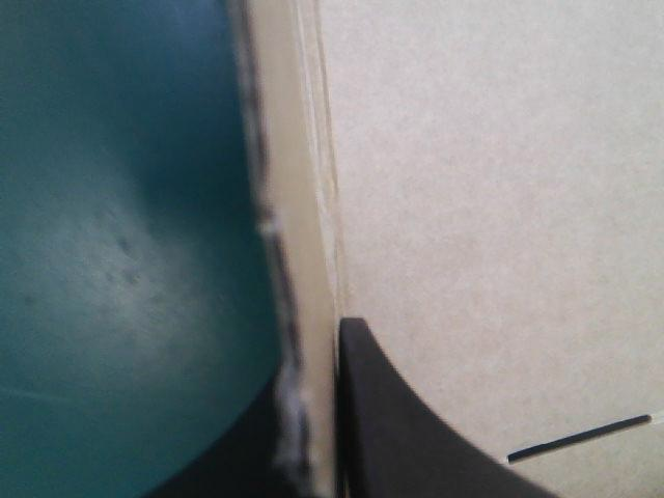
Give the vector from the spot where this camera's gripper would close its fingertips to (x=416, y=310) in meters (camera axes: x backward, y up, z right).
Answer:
(-0.064, 0.000, 0.030)

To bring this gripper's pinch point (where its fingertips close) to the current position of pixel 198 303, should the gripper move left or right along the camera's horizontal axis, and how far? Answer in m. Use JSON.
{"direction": "left", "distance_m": 0.046}

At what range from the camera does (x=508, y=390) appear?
0.651 feet

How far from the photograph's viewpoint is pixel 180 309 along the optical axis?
0.576 feet

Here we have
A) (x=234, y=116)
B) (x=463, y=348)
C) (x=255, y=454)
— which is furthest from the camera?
(x=463, y=348)

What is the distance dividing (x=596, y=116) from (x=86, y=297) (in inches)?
7.10

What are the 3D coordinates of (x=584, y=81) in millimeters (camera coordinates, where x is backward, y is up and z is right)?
(-171, 47, 85)

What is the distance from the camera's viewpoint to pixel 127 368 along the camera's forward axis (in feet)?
0.59

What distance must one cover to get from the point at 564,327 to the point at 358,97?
116 millimetres

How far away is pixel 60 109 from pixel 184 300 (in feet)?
0.23

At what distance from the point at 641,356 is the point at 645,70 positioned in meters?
0.11

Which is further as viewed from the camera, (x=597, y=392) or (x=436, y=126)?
(x=597, y=392)

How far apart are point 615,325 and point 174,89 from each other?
0.18 m

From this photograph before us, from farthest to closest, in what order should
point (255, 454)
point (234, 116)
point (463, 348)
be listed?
point (463, 348) > point (234, 116) > point (255, 454)

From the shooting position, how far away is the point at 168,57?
152 mm

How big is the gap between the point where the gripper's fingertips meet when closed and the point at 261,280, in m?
0.06

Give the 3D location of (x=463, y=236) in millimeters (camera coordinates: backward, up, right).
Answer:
(-180, -4, 47)

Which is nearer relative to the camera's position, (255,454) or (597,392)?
(255,454)

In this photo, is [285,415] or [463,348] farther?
[463,348]

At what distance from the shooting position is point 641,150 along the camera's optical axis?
0.18 meters

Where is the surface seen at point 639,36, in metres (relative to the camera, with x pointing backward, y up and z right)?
(-0.170, 0.061, 0.102)

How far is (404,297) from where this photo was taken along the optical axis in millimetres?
182

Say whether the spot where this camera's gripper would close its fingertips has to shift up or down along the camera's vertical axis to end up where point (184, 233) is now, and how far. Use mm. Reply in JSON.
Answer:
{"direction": "up", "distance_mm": 28}

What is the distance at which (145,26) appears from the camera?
149mm

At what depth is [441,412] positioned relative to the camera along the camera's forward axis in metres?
0.20

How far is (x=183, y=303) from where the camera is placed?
0.17 metres

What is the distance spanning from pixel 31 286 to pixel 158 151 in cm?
6.1
